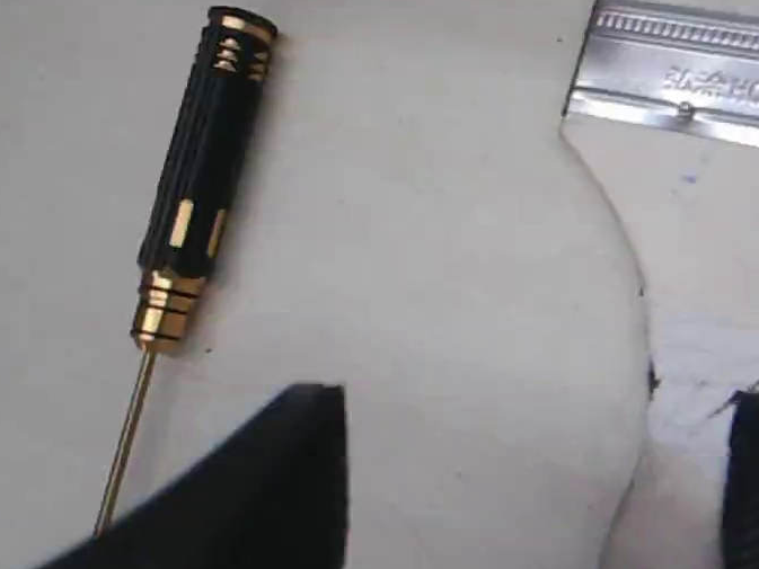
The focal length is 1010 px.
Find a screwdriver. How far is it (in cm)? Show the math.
Position in the image: (222, 90)
Edges: (139, 264), (205, 283)
Span in pixels = √((205 - 139)² + (283 - 264)²) = 69 px
Real span ≈ 1.6 cm
Depth = focal length · real span / span in pixels = 1010 · 1.6 / 69 = 23.4 cm
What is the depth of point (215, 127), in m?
0.25
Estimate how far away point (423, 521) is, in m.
0.23
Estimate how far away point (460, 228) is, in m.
0.24
